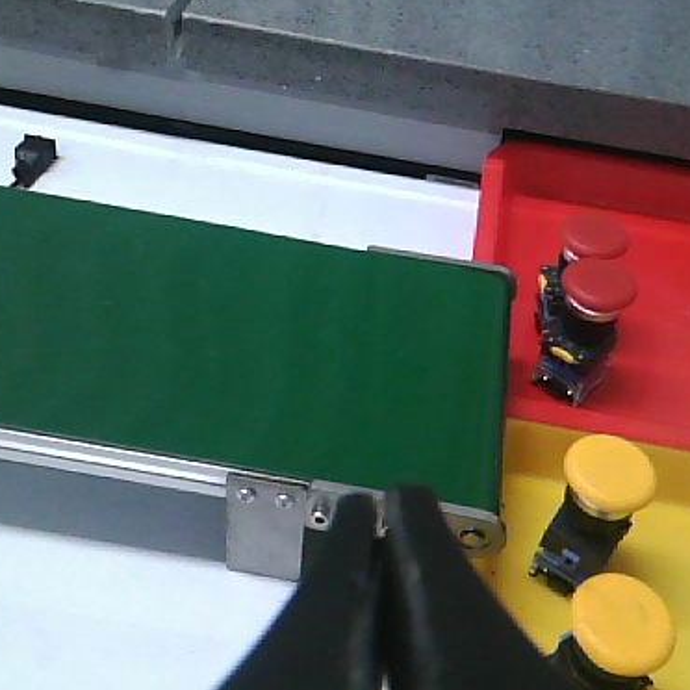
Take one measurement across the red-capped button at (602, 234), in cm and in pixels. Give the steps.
Physical size ≈ 3.6 cm
Edge pixels: (562, 234), (627, 234)
Size in pixels = 627 − 562 = 65 px
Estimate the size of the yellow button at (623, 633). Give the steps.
Physical size ≈ 3.6 cm
Edge pixels: (623, 575), (623, 676)
Size in pixels = 676 − 575 = 101 px
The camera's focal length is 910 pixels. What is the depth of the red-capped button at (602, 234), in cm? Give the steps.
Distance = focal length × physical size ÷ size in pixels = 910 × 3.6 ÷ 65 = 50.4 cm
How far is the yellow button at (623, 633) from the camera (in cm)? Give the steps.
Distance = focal length × physical size ÷ size in pixels = 910 × 3.6 ÷ 101 = 32.4 cm
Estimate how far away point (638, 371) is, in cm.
52.8
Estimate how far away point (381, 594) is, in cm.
8.8
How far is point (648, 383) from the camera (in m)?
0.522
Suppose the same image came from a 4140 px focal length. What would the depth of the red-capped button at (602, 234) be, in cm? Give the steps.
Distance = focal length × physical size ÷ size in pixels = 4140 × 3.6 ÷ 65 = 229.3 cm
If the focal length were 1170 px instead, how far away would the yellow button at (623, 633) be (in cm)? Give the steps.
Distance = focal length × physical size ÷ size in pixels = 1170 × 3.6 ÷ 101 = 41.7 cm
